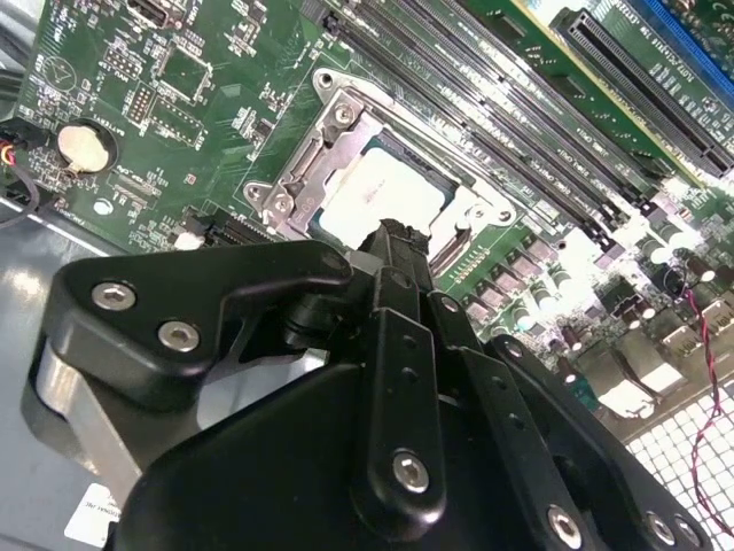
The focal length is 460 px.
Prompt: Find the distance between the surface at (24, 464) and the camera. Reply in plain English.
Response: About 13.4 centimetres from the camera.

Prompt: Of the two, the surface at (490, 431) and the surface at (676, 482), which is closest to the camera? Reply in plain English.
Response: The surface at (490, 431) sits closer.

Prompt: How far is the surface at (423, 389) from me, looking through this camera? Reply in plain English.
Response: Approximately 8.0 centimetres.

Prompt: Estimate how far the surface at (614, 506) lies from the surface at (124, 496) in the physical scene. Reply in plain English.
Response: Looks like 8.2 centimetres.

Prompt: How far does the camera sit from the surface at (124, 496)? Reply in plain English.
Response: About 6.2 centimetres from the camera.

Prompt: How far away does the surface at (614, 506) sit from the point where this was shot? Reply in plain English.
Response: Approximately 8.2 centimetres.

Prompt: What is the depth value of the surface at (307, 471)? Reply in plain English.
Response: Depth: 6.3 centimetres.

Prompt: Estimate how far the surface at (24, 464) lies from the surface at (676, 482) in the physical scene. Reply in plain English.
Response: 24.7 centimetres or so.

